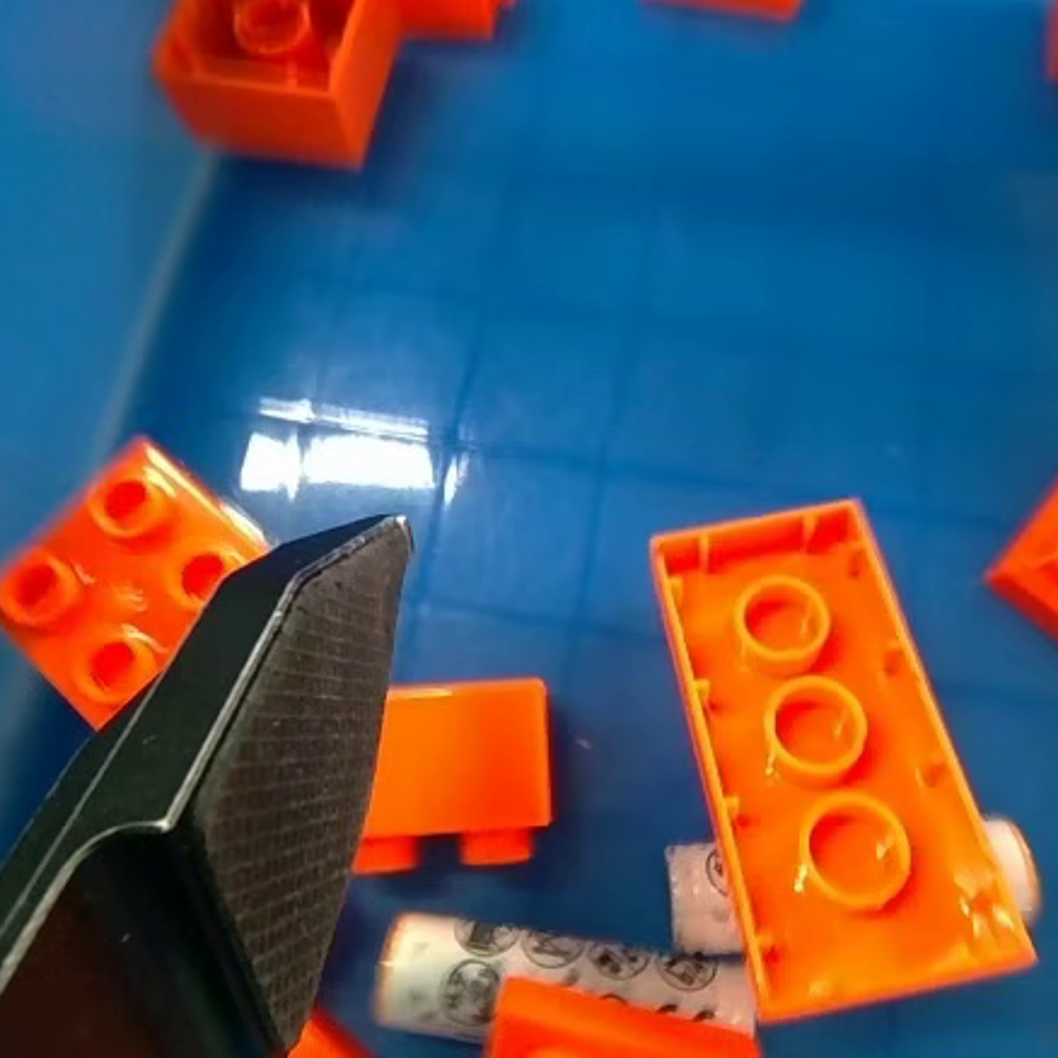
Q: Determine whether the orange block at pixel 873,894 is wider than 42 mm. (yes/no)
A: no
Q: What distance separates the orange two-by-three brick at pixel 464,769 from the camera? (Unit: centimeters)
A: around 13.2 cm
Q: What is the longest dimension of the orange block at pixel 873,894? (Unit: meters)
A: around 0.061 m
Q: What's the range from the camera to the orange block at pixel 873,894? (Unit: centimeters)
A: around 11.3 cm
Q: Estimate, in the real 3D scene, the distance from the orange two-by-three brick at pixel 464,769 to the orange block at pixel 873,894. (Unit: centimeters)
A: around 5.5 cm
